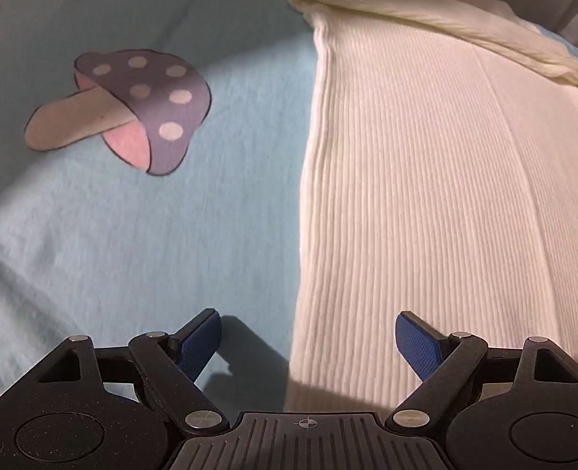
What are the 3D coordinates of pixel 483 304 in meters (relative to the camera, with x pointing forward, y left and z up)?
(0.173, -0.108, -0.039)

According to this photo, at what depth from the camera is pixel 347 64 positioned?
249 mm

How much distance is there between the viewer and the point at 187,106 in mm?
215

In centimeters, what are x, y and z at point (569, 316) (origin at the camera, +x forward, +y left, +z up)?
(17.6, -18.6, -5.6)

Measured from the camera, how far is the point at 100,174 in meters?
0.18

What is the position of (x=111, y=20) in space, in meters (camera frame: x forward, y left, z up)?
(0.256, 0.170, 0.200)

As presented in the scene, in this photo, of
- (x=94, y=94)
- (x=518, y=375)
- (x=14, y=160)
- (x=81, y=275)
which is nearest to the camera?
(x=518, y=375)

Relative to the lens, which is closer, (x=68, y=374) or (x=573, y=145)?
(x=68, y=374)

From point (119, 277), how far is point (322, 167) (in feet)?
0.41

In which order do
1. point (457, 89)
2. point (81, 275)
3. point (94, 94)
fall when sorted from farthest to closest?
point (457, 89) → point (94, 94) → point (81, 275)

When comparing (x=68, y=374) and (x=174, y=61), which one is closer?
(x=68, y=374)

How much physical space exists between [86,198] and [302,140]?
0.442ft

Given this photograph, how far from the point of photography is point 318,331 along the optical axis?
0.16 m

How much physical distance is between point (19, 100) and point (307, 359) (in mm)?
278

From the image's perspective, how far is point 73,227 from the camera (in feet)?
0.55

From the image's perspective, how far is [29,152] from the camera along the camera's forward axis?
18.4cm

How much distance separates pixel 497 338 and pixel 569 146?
0.772ft

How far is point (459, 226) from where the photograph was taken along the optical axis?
19.5 cm

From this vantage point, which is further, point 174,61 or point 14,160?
point 174,61

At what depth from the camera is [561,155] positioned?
9.76 inches

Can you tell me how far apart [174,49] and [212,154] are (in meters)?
0.12

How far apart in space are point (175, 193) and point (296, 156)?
7.4 centimetres

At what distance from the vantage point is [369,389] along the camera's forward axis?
14.8cm
